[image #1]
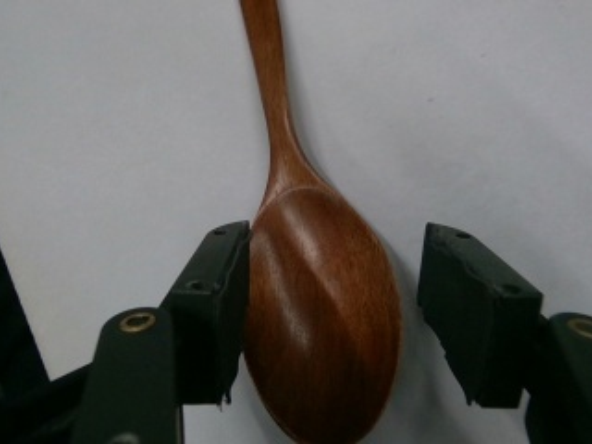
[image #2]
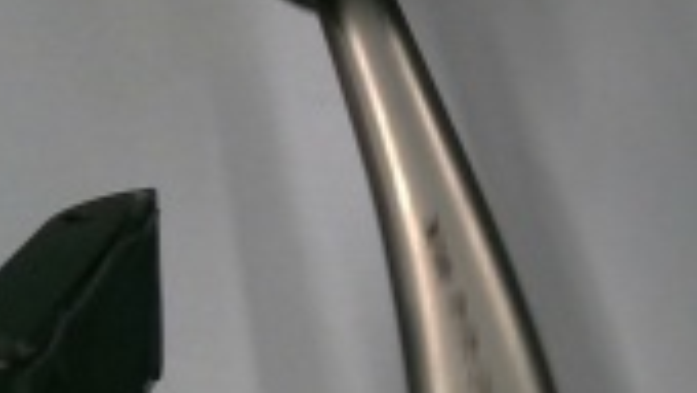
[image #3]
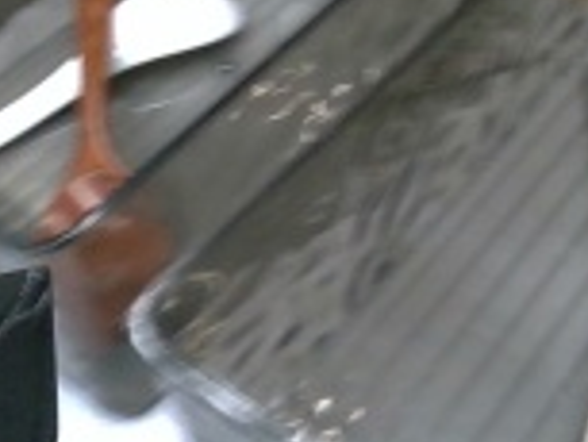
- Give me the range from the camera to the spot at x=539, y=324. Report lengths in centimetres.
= 23.3
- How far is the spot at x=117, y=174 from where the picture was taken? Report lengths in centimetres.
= 26.1
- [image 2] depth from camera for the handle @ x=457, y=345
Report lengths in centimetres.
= 10.4
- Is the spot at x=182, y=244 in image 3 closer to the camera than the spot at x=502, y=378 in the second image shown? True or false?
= false
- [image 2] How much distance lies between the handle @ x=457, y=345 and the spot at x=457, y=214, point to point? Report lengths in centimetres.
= 1.5
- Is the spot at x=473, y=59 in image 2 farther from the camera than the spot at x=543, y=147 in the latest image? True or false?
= false
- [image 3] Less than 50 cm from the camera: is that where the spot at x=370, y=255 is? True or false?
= true
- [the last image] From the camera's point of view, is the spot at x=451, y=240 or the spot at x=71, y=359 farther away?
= spot at x=451, y=240
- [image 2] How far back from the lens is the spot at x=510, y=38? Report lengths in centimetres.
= 19.8
